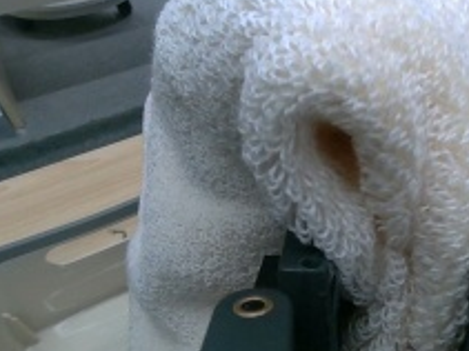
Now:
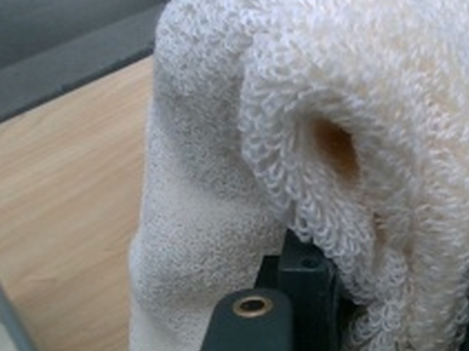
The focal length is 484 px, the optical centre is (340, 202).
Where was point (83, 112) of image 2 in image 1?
hidden
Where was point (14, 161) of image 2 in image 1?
hidden
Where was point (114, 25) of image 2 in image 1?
hidden
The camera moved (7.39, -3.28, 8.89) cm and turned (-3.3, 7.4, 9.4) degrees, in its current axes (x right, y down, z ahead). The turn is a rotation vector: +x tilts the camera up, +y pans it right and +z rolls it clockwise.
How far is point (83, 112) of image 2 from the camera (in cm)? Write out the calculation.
Match in image 1: hidden, so can't triangulate
Estimated depth ≈ 44.3 cm
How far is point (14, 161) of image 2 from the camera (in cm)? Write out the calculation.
Match in image 1: hidden, so can't triangulate
Estimated depth ≈ 40.4 cm
